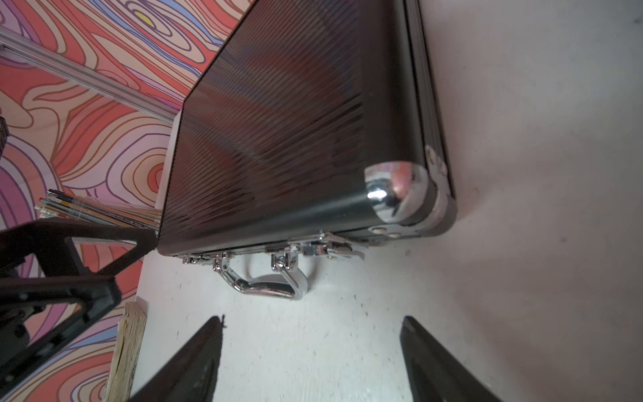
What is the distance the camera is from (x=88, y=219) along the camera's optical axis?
0.42 metres

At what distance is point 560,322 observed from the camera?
87mm

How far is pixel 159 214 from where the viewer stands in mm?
512

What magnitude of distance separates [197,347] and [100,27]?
68.6 centimetres

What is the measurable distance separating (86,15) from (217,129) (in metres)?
0.52

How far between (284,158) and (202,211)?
102mm

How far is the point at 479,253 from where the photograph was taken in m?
0.11

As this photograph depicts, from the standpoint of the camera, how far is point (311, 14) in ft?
0.46

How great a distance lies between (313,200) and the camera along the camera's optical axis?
3.93 inches

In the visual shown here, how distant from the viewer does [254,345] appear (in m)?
0.20

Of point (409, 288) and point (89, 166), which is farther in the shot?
point (89, 166)

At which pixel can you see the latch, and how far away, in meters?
[332, 249], 0.112 meters

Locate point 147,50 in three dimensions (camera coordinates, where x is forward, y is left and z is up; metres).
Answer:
(0.512, 0.374, 0.321)

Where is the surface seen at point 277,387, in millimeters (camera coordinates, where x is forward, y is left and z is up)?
(176, 27, -136)

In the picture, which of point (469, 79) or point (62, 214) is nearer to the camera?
point (469, 79)

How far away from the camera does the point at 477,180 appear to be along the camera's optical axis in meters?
0.12

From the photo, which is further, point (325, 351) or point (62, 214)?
point (62, 214)

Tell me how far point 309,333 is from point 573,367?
0.13 m
